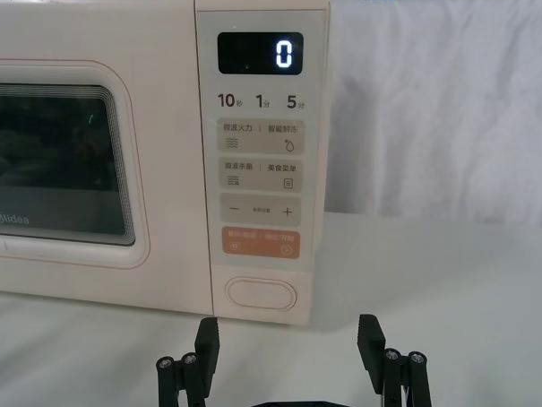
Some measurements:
Could you estimate how far the button at (x=261, y=293) is from the camera? Round it.
0.28 meters.
What is the depth value of the point at (x=384, y=196)? Round it.
0.60 meters.
Which is the more distant of the point at (x=353, y=267) and the point at (x=87, y=9)?
The point at (x=353, y=267).
Give an estimate of the distance between the point at (x=70, y=148) and the button at (x=261, y=293). Round it.
0.18 meters.
Please tell me the depth of the point at (x=325, y=197) as seen from the camera. Round it.
0.62 meters.
Quick sanity check: the point at (x=226, y=109) more than 0.098 meters out from the camera? (Y/N)
Y.
Need depth of the point at (x=400, y=105) from the camera. Round it.
0.55 meters.
